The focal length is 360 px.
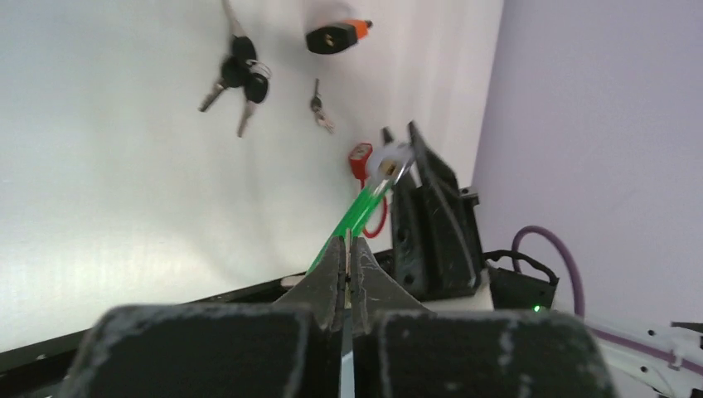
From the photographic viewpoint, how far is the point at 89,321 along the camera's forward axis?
22.9cm

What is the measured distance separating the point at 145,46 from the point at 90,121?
58 mm

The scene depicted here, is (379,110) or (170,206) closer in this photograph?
(170,206)

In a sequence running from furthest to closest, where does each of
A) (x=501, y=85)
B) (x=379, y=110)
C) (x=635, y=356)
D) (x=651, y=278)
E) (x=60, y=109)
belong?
(x=501, y=85) > (x=651, y=278) > (x=379, y=110) > (x=635, y=356) > (x=60, y=109)

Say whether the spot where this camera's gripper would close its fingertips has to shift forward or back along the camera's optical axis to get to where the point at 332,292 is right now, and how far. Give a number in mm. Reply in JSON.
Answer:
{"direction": "back", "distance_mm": 63}

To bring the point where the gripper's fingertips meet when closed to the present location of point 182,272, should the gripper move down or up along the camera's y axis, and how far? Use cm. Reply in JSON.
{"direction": "down", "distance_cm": 3.9}

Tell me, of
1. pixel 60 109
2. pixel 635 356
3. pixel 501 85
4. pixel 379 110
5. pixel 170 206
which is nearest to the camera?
pixel 60 109

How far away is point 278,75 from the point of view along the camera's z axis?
0.31m

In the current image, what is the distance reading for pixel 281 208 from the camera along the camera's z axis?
1.148 ft

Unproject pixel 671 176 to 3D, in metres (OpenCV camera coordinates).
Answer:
(0.592, -0.044, 0.657)

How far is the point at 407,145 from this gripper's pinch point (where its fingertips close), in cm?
9.4

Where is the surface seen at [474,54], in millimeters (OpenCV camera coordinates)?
(233, -281, 684)

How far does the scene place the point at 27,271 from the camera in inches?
7.81

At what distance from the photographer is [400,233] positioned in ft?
0.88

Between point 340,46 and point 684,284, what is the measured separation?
0.77 metres

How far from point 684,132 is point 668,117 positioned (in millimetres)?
37

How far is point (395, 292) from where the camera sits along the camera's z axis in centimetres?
8.7

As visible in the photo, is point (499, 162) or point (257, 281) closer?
point (257, 281)

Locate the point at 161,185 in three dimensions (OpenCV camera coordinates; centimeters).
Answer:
(-13.6, -1.0, 24.9)

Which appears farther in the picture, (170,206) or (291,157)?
(291,157)

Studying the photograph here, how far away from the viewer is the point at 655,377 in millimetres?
319

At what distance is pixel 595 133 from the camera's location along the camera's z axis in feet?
2.37

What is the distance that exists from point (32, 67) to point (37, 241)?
9.4 cm

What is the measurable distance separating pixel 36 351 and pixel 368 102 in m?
0.37

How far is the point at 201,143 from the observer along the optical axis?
0.880 ft

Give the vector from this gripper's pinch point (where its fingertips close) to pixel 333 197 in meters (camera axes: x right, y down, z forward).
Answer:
(-0.021, -0.020, 0.266)

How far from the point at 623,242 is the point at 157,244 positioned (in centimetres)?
81.7
